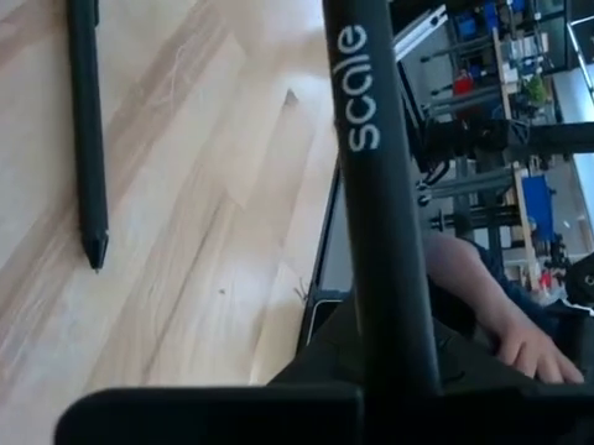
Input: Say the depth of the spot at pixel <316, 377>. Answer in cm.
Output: That's 5.9 cm.
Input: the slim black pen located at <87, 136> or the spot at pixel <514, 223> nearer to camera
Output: Closer: the slim black pen located at <87, 136>
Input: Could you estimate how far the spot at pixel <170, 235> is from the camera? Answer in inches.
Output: Close to 7.7 in.
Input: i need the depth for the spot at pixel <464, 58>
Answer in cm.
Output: 429.7 cm or so.
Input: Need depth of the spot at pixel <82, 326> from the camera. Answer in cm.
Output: Maybe 15.5 cm.
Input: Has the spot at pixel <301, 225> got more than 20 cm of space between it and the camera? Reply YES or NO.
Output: YES
